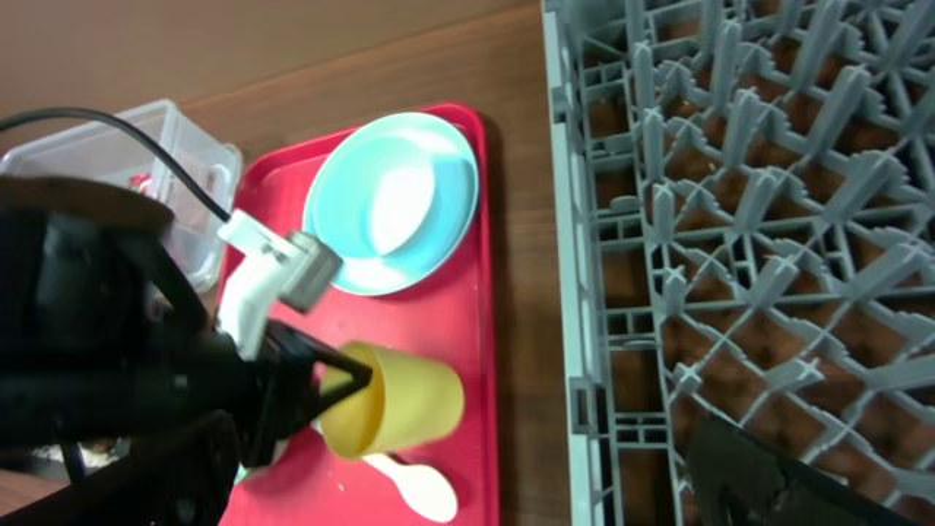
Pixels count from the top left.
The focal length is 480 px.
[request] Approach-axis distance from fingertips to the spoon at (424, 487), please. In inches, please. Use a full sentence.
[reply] Along the gripper's pointing direction, the spoon at (424, 487) lies ahead of the fingertips by 7.1 in.
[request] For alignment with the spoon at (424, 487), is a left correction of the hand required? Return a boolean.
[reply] True
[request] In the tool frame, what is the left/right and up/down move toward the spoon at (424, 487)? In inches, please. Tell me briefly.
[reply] Move 1.2 in to the left and 9.1 in down.
